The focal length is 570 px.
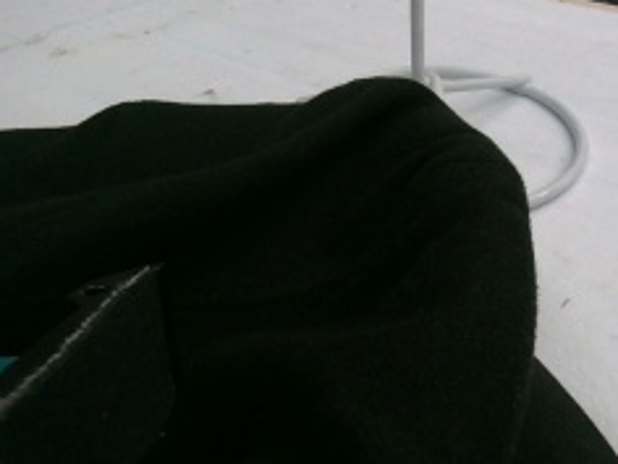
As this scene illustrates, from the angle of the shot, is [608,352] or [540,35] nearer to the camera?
[608,352]

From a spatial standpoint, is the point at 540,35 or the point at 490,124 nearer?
the point at 490,124

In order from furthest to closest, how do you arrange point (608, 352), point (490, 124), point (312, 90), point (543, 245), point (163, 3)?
1. point (163, 3)
2. point (312, 90)
3. point (490, 124)
4. point (543, 245)
5. point (608, 352)

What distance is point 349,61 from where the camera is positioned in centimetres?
36.0

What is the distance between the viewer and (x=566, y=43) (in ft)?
1.183

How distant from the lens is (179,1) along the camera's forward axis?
0.475 meters

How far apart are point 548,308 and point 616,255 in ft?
0.133

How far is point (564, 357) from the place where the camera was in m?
0.164

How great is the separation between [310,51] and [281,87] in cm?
5.7

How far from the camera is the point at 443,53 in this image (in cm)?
36.0

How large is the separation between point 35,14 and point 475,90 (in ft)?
1.128

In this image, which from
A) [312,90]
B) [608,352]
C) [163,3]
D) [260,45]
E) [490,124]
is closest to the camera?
[608,352]

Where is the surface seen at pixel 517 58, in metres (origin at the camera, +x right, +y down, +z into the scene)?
(0.130, -0.108, 0.346)

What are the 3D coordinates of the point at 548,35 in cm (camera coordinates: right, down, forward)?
(16.2, -13.3, 37.4)

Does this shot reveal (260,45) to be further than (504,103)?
Yes

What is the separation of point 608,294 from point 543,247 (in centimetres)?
3.0

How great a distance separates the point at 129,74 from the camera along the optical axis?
366 millimetres

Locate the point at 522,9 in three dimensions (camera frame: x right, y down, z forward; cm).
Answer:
(16.0, -16.7, 41.7)

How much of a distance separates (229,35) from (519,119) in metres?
0.219

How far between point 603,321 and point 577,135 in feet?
0.388

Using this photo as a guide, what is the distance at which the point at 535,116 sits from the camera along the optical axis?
0.285 metres

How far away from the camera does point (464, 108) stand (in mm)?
299

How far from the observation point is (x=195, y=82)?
0.351 m
